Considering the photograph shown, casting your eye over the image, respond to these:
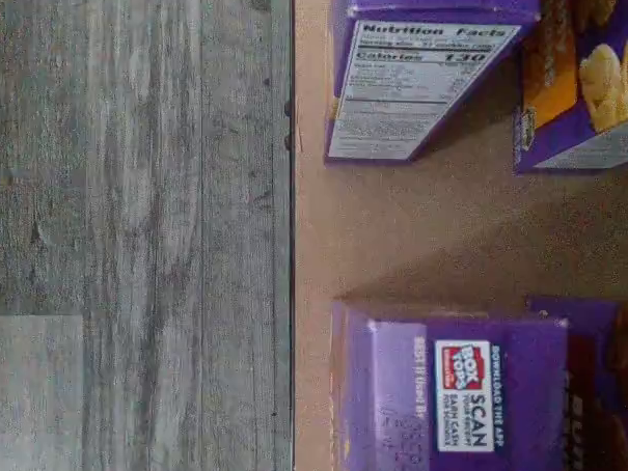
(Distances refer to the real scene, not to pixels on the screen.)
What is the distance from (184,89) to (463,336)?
12.87 inches

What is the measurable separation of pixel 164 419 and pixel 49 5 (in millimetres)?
284

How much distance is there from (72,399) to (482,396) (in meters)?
0.336

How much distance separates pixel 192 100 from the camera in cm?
42.2

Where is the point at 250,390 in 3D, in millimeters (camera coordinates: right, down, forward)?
(-42, 102, 410)

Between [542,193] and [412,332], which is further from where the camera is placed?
[542,193]

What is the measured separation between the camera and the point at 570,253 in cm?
34.9

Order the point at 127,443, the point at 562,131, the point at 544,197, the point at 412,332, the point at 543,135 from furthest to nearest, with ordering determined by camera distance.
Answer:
the point at 127,443
the point at 544,197
the point at 543,135
the point at 562,131
the point at 412,332

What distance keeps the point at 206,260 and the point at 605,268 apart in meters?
0.243

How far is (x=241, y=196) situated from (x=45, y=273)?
0.136 meters

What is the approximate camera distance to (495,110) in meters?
0.351

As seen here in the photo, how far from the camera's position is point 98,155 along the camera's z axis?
0.418 metres

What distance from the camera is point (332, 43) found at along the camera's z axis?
22.0 centimetres

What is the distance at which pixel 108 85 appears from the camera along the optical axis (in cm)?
42.1

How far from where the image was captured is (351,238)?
0.349 metres

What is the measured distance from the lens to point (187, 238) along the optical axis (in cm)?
41.6

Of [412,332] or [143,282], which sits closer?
[412,332]

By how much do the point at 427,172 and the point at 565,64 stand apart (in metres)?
0.094

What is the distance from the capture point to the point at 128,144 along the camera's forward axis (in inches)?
16.49

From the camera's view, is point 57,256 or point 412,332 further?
point 57,256

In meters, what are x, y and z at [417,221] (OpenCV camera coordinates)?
(0.058, -0.008, 0.349)

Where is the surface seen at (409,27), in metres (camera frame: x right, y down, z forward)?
(0.024, -0.052, 0.158)

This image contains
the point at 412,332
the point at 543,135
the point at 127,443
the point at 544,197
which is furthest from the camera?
the point at 127,443
